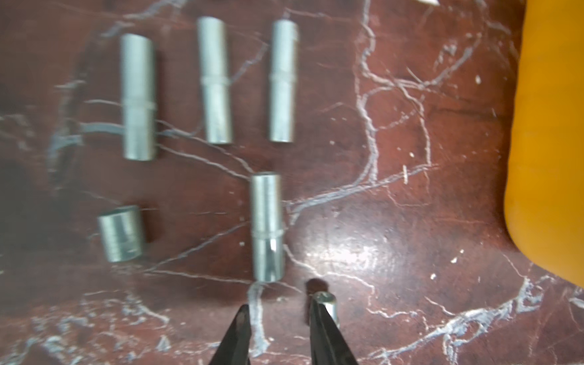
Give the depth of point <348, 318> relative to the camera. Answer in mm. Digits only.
129

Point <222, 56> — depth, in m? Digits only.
0.092

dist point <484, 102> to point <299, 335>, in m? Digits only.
0.156

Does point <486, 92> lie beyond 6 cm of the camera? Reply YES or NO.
YES

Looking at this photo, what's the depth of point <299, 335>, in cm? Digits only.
12.6

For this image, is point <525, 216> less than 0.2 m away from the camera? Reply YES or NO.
YES

